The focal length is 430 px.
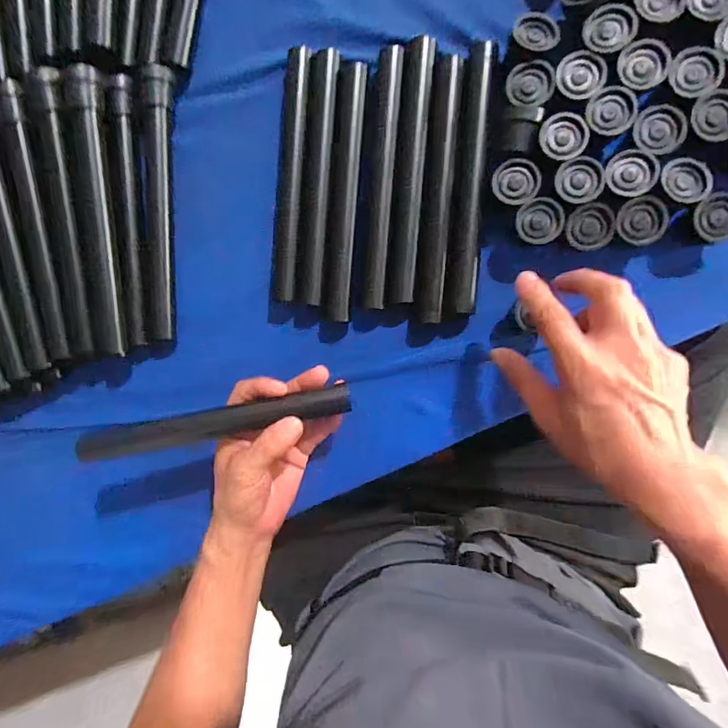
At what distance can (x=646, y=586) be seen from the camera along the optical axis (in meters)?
0.517

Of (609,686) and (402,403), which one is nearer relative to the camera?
(609,686)

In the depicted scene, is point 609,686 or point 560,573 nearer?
point 609,686

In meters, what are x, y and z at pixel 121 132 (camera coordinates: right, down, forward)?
(-0.226, -0.216, 0.381)

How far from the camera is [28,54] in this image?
0.368 m

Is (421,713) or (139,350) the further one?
(139,350)

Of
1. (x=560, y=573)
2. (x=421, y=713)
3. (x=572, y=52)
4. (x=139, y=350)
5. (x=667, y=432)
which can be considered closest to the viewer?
(x=421, y=713)

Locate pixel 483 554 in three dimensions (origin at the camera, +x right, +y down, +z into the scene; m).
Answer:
(0.101, 0.165, 0.382)

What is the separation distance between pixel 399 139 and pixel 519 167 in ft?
0.331

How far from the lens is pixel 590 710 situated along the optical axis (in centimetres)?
22.8

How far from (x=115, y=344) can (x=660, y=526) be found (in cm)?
44.2

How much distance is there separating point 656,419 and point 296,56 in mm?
397

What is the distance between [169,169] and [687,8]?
0.433m

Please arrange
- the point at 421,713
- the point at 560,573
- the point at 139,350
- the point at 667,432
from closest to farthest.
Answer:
the point at 421,713 < the point at 667,432 < the point at 139,350 < the point at 560,573

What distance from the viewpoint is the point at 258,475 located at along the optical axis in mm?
332

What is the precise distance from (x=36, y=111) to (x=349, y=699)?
0.523 m

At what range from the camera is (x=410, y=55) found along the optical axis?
368mm

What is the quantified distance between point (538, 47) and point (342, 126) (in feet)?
0.525

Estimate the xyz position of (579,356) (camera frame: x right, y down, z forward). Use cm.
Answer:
(13.1, -0.5, 27.8)

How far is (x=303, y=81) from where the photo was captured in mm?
376

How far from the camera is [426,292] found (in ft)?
1.224

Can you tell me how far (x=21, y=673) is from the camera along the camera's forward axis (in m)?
0.979

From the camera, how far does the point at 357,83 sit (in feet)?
1.228
